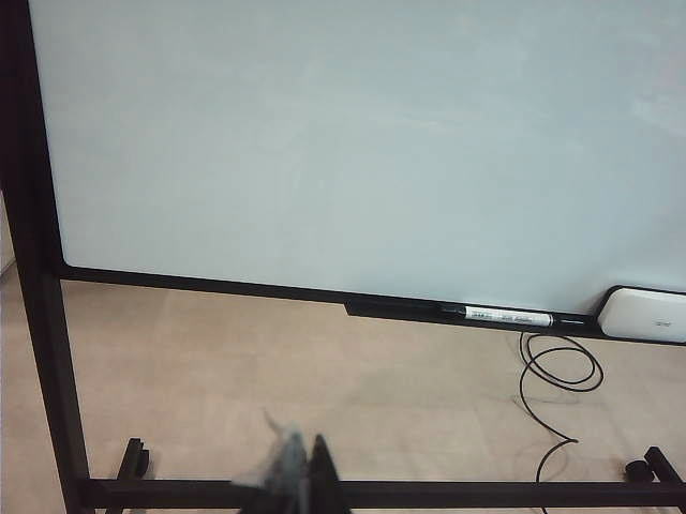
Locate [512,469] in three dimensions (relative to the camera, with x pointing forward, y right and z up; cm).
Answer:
(119.0, 39.1, -51.5)

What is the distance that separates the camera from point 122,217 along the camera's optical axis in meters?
0.47

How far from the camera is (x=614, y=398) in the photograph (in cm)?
147.3

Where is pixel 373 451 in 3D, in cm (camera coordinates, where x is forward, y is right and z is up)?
(116.6, 5.1, -46.2)

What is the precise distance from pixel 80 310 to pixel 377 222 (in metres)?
1.22

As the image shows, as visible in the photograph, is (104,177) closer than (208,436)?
Yes

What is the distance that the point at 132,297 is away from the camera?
1.49 meters

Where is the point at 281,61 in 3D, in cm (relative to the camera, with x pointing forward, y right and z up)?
(40.8, -5.9, 16.5)

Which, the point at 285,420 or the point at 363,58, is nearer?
the point at 363,58

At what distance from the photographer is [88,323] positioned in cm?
135.9

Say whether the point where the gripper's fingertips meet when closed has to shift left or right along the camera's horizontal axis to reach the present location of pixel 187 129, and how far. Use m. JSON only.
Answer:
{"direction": "left", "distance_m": 0.136}

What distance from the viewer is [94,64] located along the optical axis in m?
0.40

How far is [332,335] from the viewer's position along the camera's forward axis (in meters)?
1.50

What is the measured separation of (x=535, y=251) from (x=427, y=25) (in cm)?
26.7

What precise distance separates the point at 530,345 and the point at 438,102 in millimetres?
1362

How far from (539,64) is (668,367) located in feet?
5.29

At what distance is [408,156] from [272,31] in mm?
162

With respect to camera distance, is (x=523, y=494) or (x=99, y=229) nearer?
(x=99, y=229)

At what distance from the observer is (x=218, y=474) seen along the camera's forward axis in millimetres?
1050

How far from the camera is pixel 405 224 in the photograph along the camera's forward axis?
502 millimetres

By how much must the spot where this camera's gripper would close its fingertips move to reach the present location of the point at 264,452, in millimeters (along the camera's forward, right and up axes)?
(1021, -192, -406)

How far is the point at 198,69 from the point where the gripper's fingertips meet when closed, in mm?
385

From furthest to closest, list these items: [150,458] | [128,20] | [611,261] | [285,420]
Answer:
1. [285,420]
2. [150,458]
3. [611,261]
4. [128,20]

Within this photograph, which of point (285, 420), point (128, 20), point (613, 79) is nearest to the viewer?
point (128, 20)

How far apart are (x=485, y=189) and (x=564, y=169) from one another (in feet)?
0.26

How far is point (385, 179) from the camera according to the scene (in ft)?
1.55

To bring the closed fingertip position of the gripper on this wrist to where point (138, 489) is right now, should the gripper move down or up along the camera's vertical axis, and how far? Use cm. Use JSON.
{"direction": "down", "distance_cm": 30.3}
